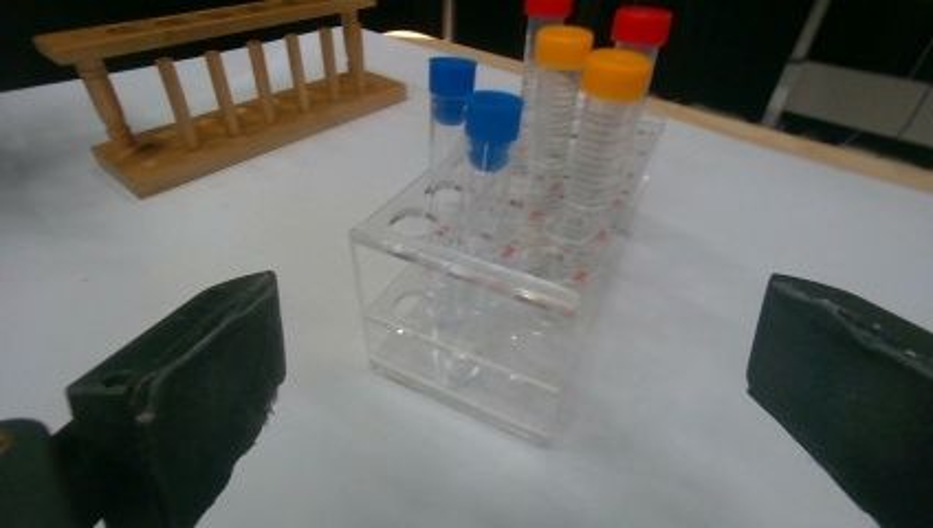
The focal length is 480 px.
If you measured the blue cap at (494, 106) with a tape, what would you get along its longest side, in mm? Digits only.

22

need width of the blue cap at (494, 106)
Use mm. Digits only.

14

Say the depth of the blue cap at (494, 106). Use mm. Digits only.

128

Next: the wooden tube rack at (157, 159) or the end red-capped tube at (643, 23), which is closer to the camera?

end red-capped tube

